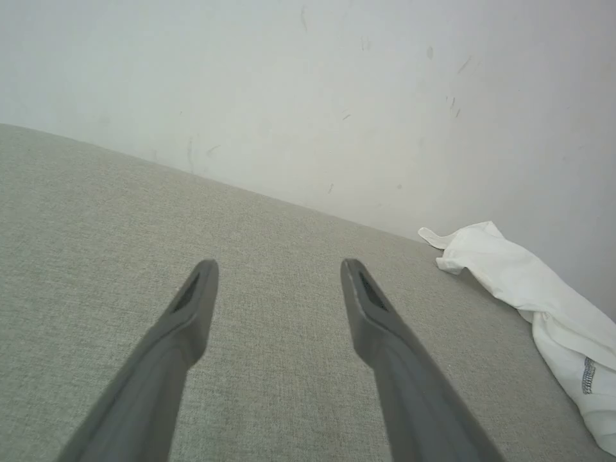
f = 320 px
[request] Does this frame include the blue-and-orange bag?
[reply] No
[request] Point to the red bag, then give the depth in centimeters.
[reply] No red bag in view
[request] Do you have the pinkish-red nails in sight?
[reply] No
